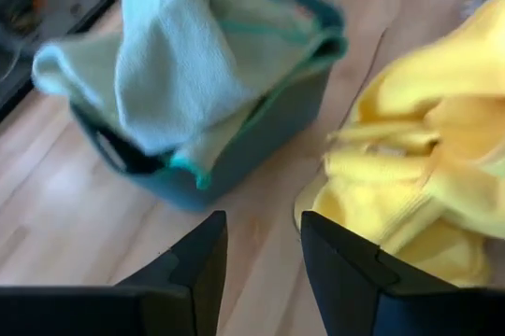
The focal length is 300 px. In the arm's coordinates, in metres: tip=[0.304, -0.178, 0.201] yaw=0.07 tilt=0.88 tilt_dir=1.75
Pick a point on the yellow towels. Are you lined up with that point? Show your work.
Yellow towels: at (430, 168)
Spot straight below the gripper: (278, 299)
Gap right in the image ≈ 0.101 m
Gap up in the image ≈ 0.057 m
Image right, in the arm's axes = (cos(yaw), sin(yaw)) = (cos(0.07), sin(0.07)) = (0.998, 0.070)
Image up, in the arm's axes = (-sin(yaw), cos(yaw)) = (-0.070, 0.998)
Move = gap right × image right + gap up × image up = 0.101 × (0.998, 0.070) + 0.057 × (-0.070, 0.998) = (0.097, 0.064) m
Target = tip + move = (0.304, -0.178) + (0.097, 0.064) = (0.401, -0.114) m
Length of the move = √(0.097² + 0.064²) = 0.116 m
Lined up (within 0.02 m)? 0.116 ≥ 0.02, so no
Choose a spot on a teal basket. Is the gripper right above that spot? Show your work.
Teal basket: at (253, 140)
Spot straight below the gripper: (278, 299)
Gap right in the image ≈ -0.014 m
Gap up in the image ≈ 0.136 m
Image right, in the arm's axes = (cos(yaw), sin(yaw)) = (cos(0.07), sin(0.07)) = (0.998, 0.070)
Image up, in the arm's axes = (-sin(yaw), cos(yaw)) = (-0.070, 0.998)
Move = gap right × image right + gap up × image up = -0.014 × (0.998, 0.070) + 0.136 × (-0.070, 0.998) = (-0.023, 0.135) m
Target = tip + move = (0.304, -0.178) + (-0.023, 0.135) = (0.281, -0.043) m
Length of the move = √((-0.023)² + 0.135²) = 0.137 m
Lined up (within 0.02 m)? 0.137 ≥ 0.02, so no
